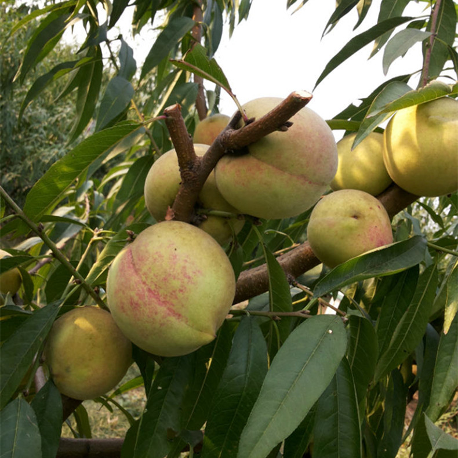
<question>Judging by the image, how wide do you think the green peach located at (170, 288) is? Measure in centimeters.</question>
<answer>That'd be about 7 centimeters.</answer>
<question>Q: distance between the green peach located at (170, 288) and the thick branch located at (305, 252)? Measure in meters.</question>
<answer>Roughly 0.15 meters.</answer>
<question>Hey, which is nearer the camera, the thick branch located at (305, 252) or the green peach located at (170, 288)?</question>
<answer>Should be the green peach.</answer>
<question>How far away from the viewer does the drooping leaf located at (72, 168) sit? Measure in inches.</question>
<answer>It's 19 inches away.</answer>
